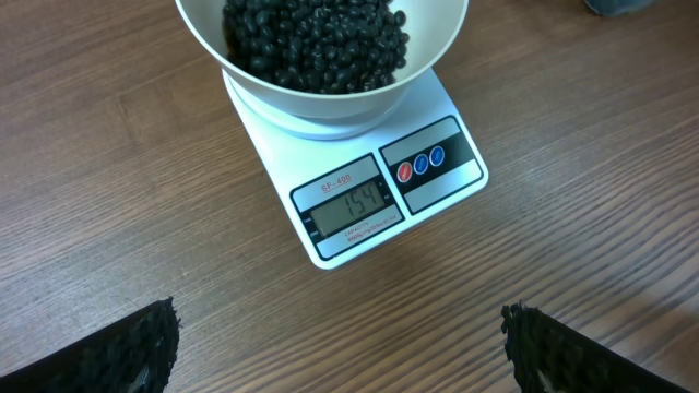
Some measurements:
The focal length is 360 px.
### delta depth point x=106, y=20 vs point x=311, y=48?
0.052 meters

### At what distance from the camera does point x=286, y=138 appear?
0.254 meters

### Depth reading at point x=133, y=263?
0.247 meters

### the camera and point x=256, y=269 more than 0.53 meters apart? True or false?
False

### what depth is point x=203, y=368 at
0.238 meters

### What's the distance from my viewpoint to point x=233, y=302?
0.249 meters

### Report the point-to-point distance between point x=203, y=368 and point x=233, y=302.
0.046 meters

